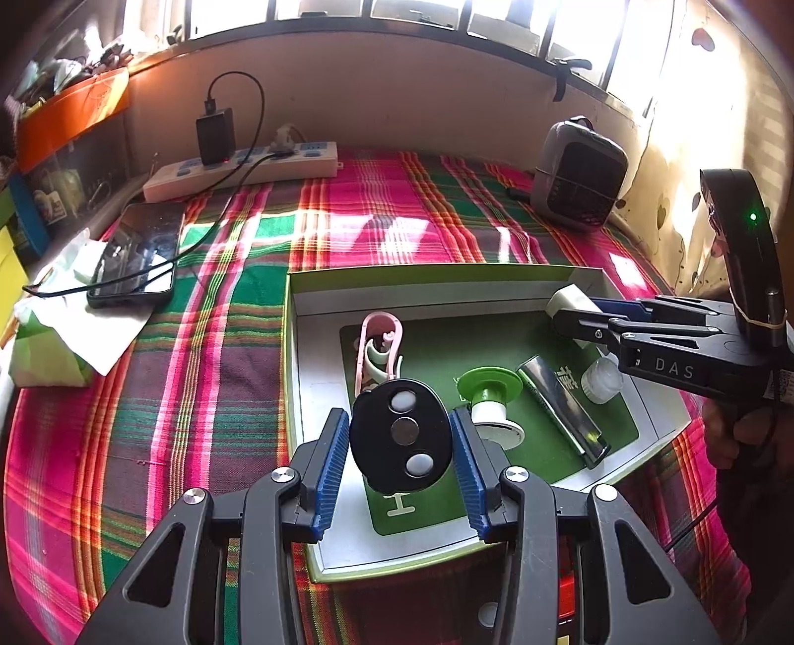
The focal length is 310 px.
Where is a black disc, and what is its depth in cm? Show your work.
Location: (401, 435)
Opposite edges: (350, 447), (450, 425)
Apparent size = sqrt((450 - 350)^2 + (447 - 425)^2) = 102 px
Real size ≈ 3.9 cm
Distance = focal length * real size / apparent size = 310 * 3.9 / 102 = 11.9 cm
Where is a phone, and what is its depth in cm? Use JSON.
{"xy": [147, 233], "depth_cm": 19.5}
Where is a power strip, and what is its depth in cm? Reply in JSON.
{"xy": [312, 160], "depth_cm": 29.7}
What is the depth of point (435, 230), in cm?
26.6
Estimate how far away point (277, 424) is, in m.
0.141
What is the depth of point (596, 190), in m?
0.282
